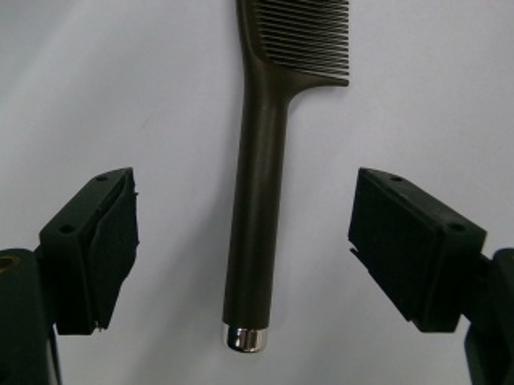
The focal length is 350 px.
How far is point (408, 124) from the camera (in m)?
0.159
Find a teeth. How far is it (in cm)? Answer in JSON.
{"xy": [302, 24], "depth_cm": 14.8}
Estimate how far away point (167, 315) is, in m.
0.152
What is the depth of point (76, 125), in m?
0.149
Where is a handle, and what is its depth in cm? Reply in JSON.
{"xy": [264, 114], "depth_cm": 13.9}
